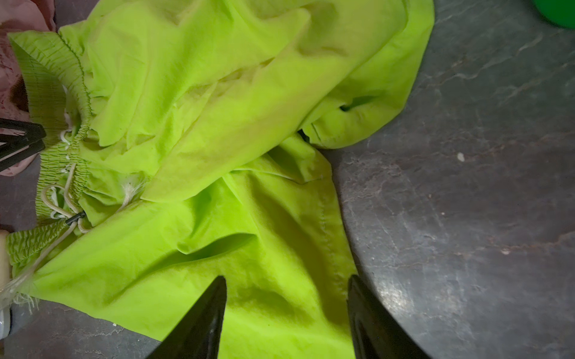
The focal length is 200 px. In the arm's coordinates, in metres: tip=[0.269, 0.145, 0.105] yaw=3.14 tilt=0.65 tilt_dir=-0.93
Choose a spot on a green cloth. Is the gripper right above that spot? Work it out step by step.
Green cloth: at (196, 84)
Spot straight below the gripper: (319, 246)
Gap right in the picture ≈ -0.124 m
Gap up in the picture ≈ 0.142 m
Picture right, in the arm's axes = (cos(yaw), sin(yaw)) = (cos(3.14), sin(3.14)) = (-1.000, 0.002)
Picture up, in the arm's axes = (-sin(yaw), cos(yaw)) = (-0.002, -1.000)
Move = gap right * picture right + gap up * picture up = -0.124 * (-1.000, 0.002) + 0.142 * (-0.002, -1.000) = (0.124, -0.142) m
New position = tip + move = (0.269, 0.145) + (0.124, -0.142) = (0.393, 0.003) m
Length of the move = sqrt(0.124^2 + (-0.142)^2) = 0.189 m
Lined up (within 0.02 m)? 0.189 >= 0.02, so no
